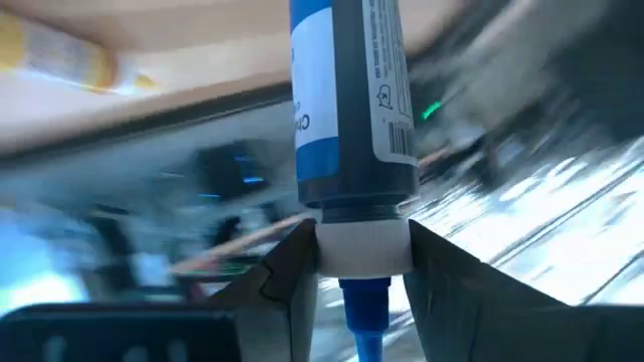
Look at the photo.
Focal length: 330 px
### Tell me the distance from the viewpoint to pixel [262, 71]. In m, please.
0.377 meters

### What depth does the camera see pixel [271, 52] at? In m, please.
0.349 meters

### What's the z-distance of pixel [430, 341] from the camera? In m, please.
0.076 meters

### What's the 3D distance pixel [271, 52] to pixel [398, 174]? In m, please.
0.309 meters

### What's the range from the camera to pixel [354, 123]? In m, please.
0.081 meters

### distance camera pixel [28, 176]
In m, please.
0.343 meters

